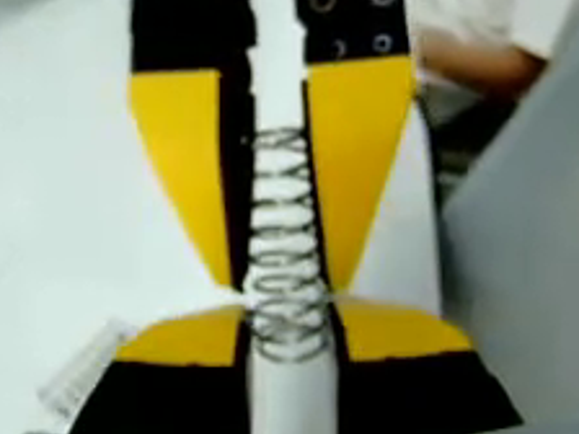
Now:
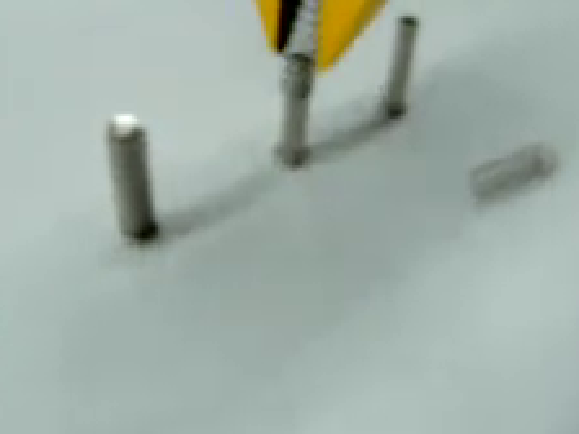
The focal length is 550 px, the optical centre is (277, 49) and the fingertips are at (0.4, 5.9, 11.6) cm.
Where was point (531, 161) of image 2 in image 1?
[106, 352]
